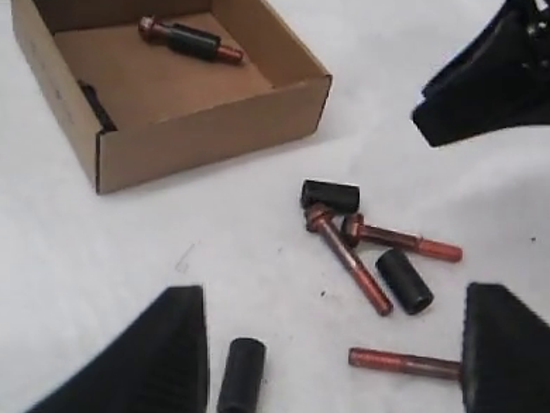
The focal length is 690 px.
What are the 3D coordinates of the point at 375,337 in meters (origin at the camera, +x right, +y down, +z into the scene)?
(0.052, 0.068, 0.364)

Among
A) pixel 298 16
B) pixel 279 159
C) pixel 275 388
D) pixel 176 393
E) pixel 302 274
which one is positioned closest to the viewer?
pixel 176 393

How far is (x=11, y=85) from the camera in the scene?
1.427ft

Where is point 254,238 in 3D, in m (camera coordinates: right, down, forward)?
(-0.011, 0.018, 0.393)

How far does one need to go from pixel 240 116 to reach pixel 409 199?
4.77 inches

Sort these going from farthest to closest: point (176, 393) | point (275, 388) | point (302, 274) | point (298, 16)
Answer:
point (298, 16)
point (302, 274)
point (275, 388)
point (176, 393)

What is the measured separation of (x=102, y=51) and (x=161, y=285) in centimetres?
18.6

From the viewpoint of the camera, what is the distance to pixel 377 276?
1.285ft

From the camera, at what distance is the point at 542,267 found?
0.418 m

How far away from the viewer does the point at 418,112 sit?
312mm

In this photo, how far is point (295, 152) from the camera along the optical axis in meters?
0.444

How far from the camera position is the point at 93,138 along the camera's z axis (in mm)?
365

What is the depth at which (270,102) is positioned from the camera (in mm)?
404

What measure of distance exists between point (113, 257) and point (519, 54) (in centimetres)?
22.2

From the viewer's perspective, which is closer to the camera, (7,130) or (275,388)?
(275,388)

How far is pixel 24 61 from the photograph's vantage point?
45.0cm

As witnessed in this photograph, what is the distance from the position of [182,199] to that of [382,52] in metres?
0.225

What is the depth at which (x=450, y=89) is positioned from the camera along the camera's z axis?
0.296 meters

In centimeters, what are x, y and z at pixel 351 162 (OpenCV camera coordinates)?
(5.0, -2.8, 44.8)

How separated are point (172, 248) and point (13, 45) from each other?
0.188 m

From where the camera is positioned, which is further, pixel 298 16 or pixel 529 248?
pixel 298 16

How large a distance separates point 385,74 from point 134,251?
0.248 metres

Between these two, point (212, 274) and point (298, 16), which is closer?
point (212, 274)
